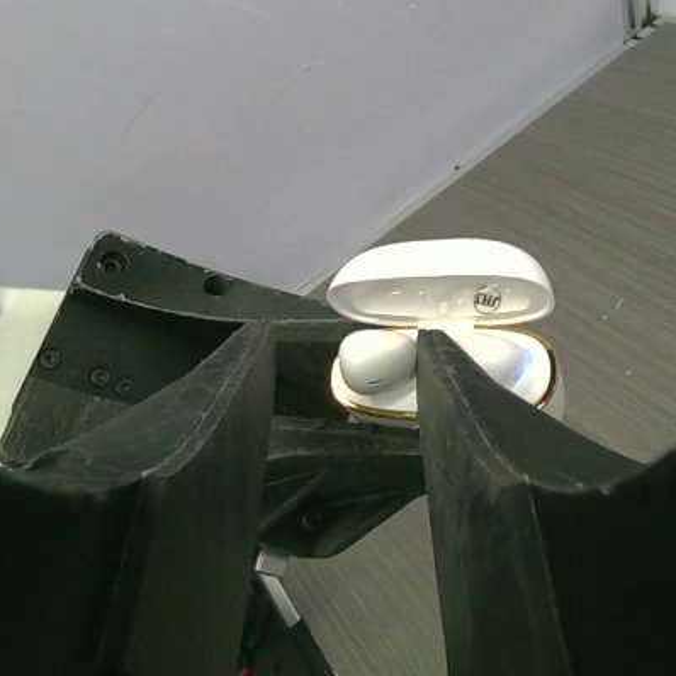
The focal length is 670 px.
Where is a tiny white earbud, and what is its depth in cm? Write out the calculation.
Position in the image: (376, 357)
Edge pixels: (377, 330), (377, 393)
Span in pixels = 393 - 330 = 63 px
Actual span: about 1.5 cm
Distance = focal length * actual span / span in pixels = 670 * 1.5 / 63 = 16.0 cm
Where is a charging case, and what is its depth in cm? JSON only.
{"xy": [450, 286], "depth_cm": 15.1}
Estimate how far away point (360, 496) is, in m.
0.190
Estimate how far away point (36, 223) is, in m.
0.577
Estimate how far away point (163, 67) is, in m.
0.575
